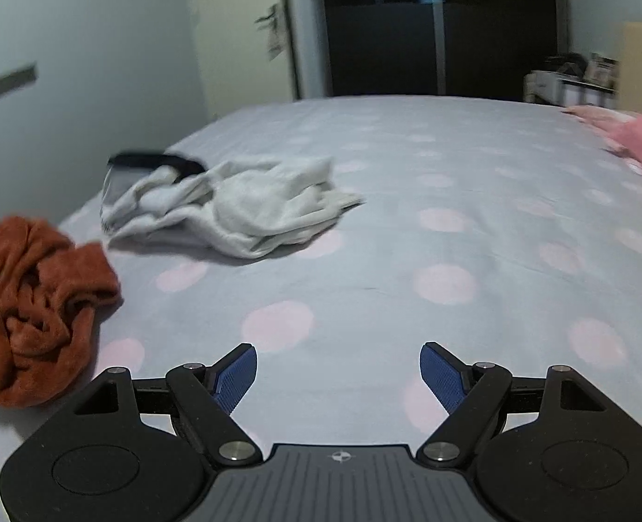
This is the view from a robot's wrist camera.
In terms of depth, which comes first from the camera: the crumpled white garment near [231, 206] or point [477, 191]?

The crumpled white garment near [231, 206]

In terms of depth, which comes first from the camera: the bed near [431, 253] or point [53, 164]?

The bed near [431, 253]

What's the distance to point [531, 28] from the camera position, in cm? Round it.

161 cm

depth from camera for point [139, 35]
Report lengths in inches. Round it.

63 in

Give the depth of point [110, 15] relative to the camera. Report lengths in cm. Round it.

134 cm

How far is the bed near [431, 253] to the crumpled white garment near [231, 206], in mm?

254 mm

